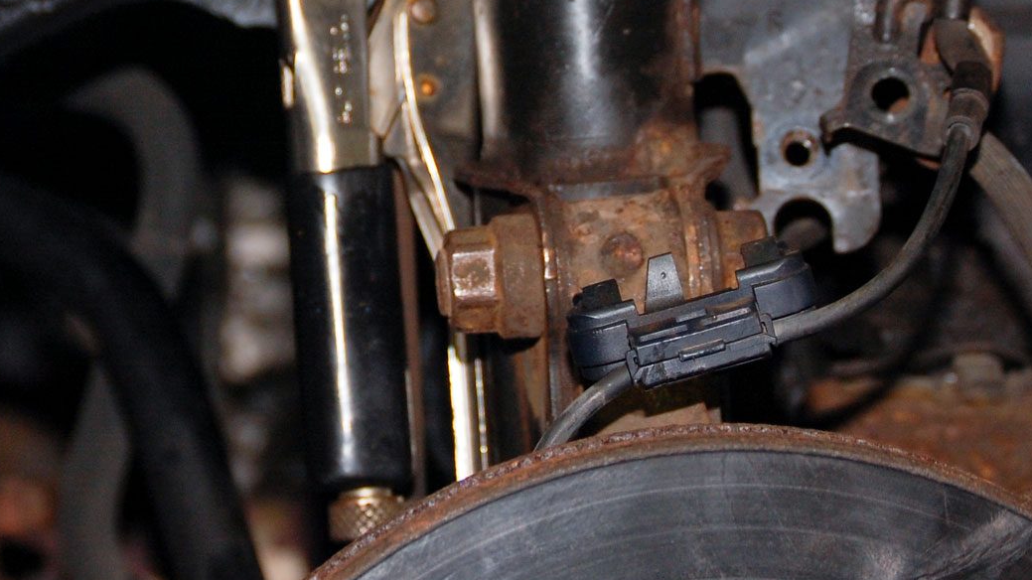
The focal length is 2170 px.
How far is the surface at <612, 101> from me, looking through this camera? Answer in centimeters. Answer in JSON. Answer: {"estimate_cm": 51.7}
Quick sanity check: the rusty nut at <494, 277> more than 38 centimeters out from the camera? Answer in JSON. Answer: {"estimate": true}
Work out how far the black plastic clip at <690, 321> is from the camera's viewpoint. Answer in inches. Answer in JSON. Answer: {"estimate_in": 18.3}
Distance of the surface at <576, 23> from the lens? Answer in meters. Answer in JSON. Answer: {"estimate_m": 0.518}
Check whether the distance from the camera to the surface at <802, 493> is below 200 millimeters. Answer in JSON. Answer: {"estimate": false}
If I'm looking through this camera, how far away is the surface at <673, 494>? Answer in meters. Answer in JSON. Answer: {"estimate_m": 0.451}
